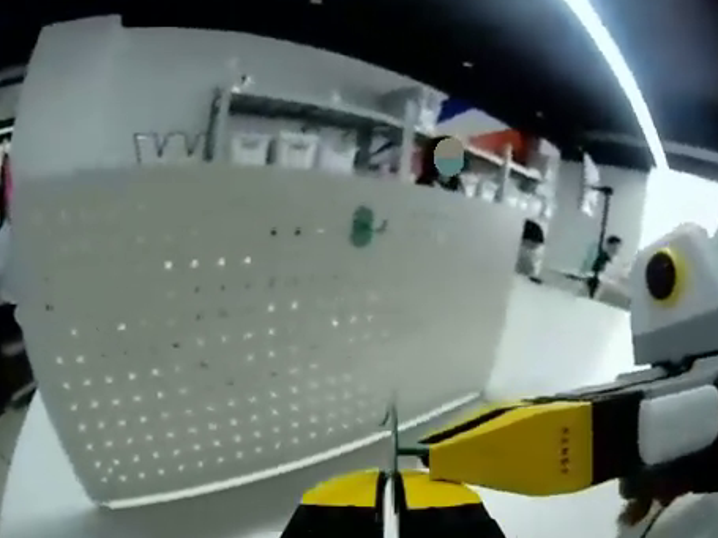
### For my depth test, please say which of the point at (497, 452) and the white perforated pegboard at (254, 336) is the farther object.
white perforated pegboard at (254, 336)

### What's the depth to the point at (209, 205)? [centimetres]
28.0

### does the camera sit more than 15cm from the point at (554, 422)
Yes or no?
No

### what depth is the point at (168, 117) at
[centimetres]
214.7

### Report the depth value at the point at (524, 182). [centimetres]
407.9

